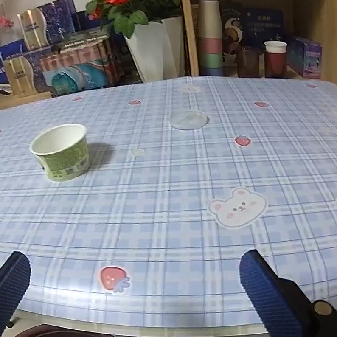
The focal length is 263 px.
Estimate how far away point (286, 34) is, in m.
0.713
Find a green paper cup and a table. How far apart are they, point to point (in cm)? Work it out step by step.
Green paper cup: at (62, 152), depth ≈ 33.2 cm
Table: at (284, 147), depth ≈ 34.1 cm
Offset across the image ≈ 31.5 cm
Depth offset = 34.1 − 33.2 = 0.9 cm
Straight-line distance = √(offset across the image² + depth offset²) = √(31.5² + 0.9²) = 31.5 cm
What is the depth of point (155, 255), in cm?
24.2
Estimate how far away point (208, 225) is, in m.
0.260
